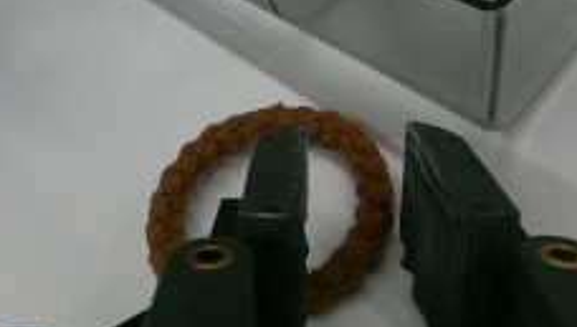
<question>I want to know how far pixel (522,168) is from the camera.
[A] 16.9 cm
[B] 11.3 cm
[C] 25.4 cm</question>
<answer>B</answer>
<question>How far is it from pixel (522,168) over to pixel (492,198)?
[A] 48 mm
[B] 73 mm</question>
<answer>A</answer>
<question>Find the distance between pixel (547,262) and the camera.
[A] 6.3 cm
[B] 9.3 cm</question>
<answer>A</answer>
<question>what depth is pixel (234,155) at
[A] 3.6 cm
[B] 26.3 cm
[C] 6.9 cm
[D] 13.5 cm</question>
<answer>D</answer>
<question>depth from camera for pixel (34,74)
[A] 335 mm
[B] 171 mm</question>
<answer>B</answer>
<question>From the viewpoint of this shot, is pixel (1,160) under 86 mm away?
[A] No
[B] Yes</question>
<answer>A</answer>
